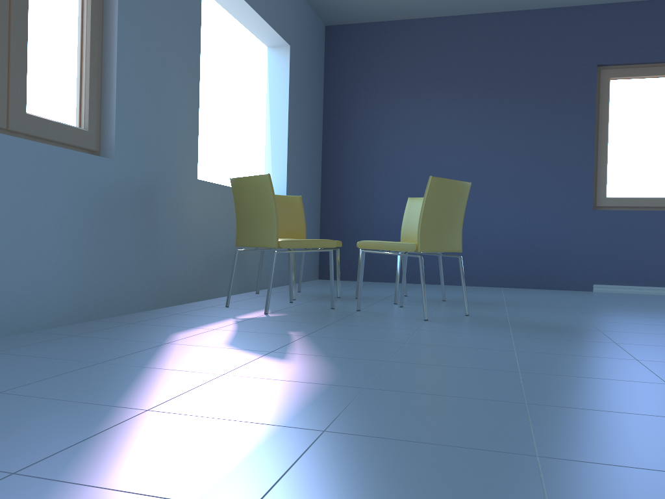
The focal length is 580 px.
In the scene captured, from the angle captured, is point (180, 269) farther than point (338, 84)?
No

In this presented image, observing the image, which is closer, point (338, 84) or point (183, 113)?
point (183, 113)

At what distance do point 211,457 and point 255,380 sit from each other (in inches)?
21.3

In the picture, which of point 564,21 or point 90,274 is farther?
point 564,21

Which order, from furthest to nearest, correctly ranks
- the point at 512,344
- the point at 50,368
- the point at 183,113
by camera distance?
the point at 183,113 > the point at 512,344 > the point at 50,368

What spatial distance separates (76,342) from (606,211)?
4483 millimetres

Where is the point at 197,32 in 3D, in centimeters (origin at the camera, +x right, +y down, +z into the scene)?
(-77, -124, 328)

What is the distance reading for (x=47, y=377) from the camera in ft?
4.85

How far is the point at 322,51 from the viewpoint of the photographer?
561 centimetres

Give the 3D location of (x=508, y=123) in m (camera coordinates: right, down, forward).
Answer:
(1.59, -1.14, 5.21)

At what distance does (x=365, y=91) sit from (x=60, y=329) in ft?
13.2

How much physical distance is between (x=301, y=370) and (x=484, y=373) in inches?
20.7

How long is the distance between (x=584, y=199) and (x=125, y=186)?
156 inches

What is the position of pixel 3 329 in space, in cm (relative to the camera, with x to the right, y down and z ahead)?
(-116, 28, 203)

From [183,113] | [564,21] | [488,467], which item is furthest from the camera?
[564,21]

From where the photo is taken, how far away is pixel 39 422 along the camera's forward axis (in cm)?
112

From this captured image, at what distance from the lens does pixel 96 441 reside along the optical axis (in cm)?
102

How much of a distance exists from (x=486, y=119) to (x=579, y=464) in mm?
4665

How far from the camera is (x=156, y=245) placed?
9.64 feet

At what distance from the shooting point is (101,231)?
2528mm

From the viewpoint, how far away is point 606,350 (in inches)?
82.2

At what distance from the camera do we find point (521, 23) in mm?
5178

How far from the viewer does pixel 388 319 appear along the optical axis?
2777 millimetres
